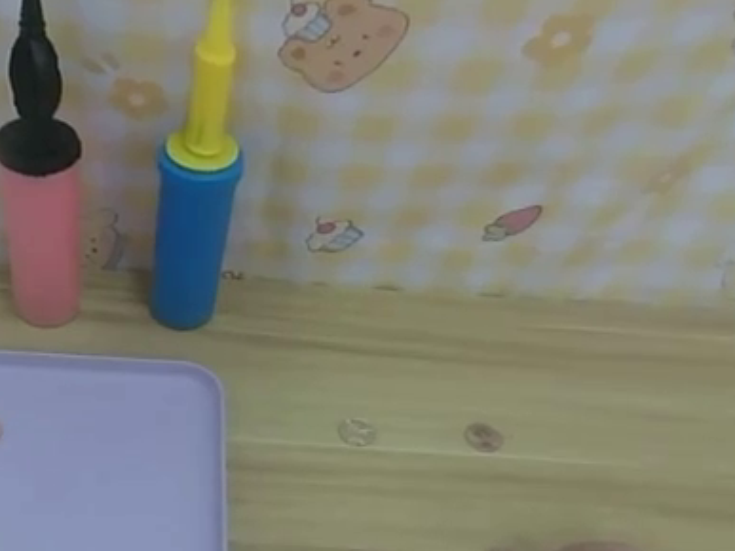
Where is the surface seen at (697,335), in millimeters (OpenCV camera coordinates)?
(252, 57, 770)

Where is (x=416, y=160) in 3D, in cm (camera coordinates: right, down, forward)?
(2.8, -7.9, 60.1)

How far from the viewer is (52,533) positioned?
1.589 ft

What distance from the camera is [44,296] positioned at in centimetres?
59.1

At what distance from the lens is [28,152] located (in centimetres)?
50.6

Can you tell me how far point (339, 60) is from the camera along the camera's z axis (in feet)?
1.68

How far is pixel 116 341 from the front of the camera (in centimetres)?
62.2

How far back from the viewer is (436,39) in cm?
51.7

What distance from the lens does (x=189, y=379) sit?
59.4 centimetres

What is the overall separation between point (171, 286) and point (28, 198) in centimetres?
12.7

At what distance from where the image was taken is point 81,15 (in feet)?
1.60

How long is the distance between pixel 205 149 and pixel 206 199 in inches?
1.40

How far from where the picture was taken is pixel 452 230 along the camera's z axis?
0.67 m

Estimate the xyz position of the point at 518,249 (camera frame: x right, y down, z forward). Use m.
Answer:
(0.106, -0.018, 0.699)
